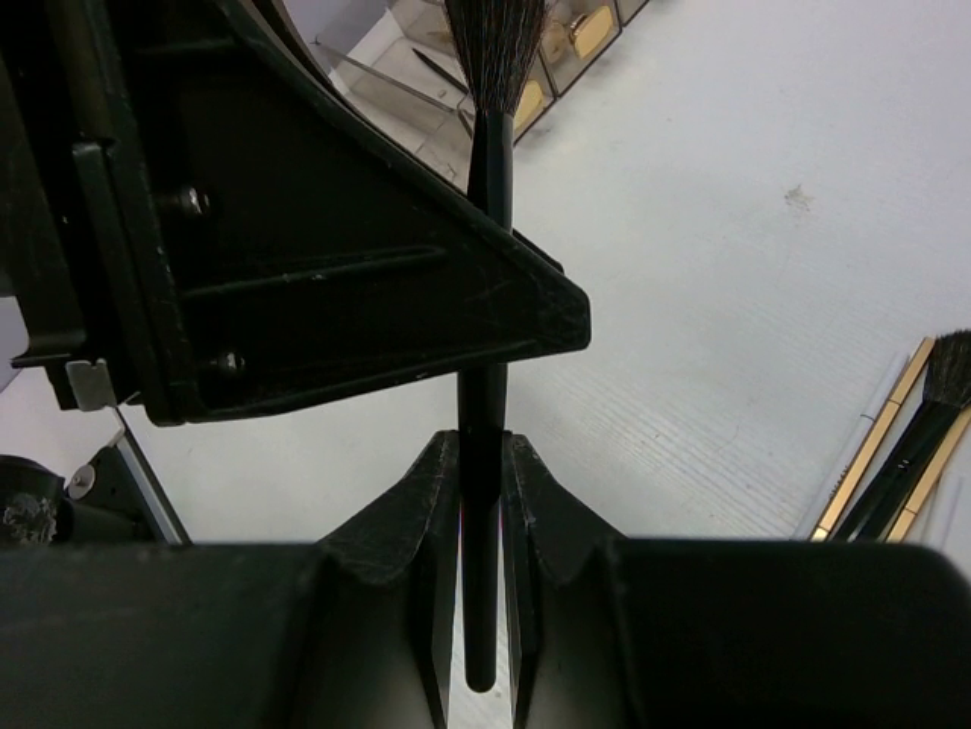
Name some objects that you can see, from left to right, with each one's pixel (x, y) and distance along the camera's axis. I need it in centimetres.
- clear plastic organizer: [577, 32]; 43.3 cm
- white pen: [868, 416]; 29.4 cm

